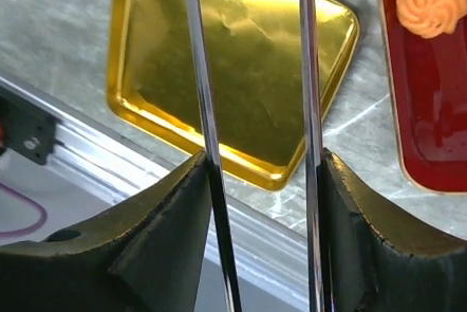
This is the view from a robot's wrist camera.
If the gripper slid straight sideways into the swirl cookie near (433, 0), which side of the swirl cookie near (433, 0), as the camera sees it, would take the hit, left or right? -> Left.
After a vertical cut through the gripper's center, which piece, right or left, should I keep to hold on to the swirl cookie near (433, 0)? -> Right.
